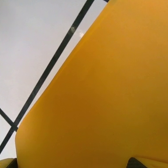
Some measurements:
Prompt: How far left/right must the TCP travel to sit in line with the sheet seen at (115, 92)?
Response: Right 21 millimetres

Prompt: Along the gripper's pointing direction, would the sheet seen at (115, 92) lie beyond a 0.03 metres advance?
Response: No

